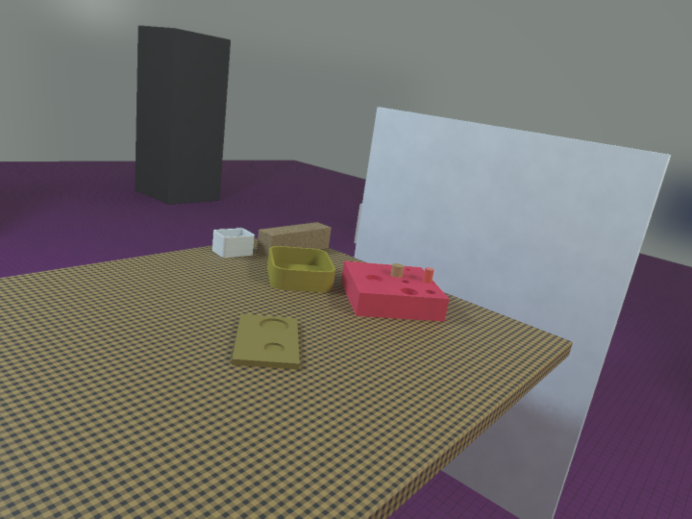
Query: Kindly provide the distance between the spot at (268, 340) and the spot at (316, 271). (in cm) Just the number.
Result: 24.6
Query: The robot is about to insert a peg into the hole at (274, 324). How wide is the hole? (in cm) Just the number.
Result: 4.5
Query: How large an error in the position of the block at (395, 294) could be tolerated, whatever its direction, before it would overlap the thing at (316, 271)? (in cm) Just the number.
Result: 2.3
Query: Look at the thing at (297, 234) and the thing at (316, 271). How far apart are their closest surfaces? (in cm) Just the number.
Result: 3.4
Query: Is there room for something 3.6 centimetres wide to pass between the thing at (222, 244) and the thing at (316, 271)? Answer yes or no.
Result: Yes.
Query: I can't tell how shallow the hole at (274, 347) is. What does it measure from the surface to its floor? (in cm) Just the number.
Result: 0.3
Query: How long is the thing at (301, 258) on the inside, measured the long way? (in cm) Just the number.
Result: 13.4
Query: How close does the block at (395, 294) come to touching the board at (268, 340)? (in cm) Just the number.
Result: 11.5
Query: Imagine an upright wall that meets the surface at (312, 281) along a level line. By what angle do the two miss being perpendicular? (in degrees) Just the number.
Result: 90
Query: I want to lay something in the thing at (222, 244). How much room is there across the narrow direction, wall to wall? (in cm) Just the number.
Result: 5.2
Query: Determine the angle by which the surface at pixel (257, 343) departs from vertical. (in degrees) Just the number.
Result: 90
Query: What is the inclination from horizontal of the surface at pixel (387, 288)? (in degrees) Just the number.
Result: 0
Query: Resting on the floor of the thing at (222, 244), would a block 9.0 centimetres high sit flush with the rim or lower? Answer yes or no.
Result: No.
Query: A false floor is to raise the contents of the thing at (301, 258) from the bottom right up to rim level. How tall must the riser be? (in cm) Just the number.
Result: 3.6
